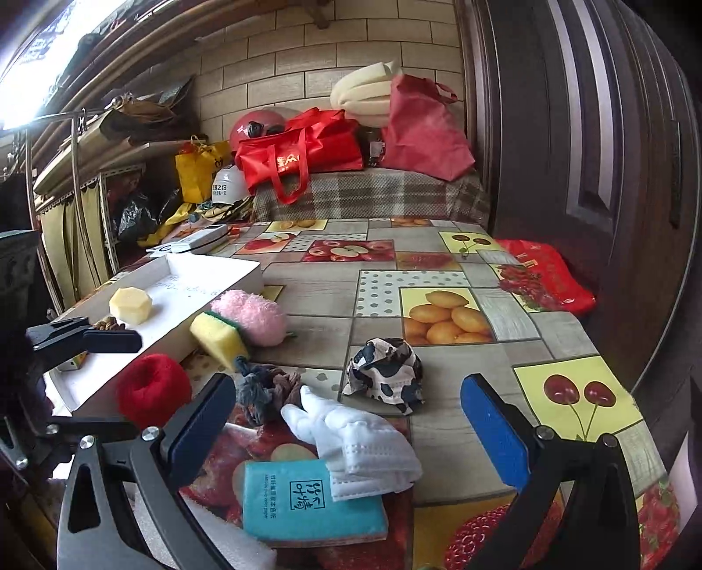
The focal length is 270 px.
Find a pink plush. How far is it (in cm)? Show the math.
Position in the image: (259, 317)
Edge pixels: (241, 328), (267, 299)
Size in the image = sqrt((267 - 241)^2 + (328 - 299)^2) = 39 px
Real size ≈ 3.6 cm
Depth = focal length * real size / size in the image = 270 * 3.6 / 39 = 24.9 cm
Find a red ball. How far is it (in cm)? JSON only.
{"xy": [154, 386], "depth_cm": 15.4}
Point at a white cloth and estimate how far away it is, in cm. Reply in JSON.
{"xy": [369, 457], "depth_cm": 10.4}
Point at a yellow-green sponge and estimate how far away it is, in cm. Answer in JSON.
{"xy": [215, 335], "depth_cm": 21.7}
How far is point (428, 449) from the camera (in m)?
0.158
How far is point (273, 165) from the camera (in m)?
0.739
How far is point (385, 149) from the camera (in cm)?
79.5
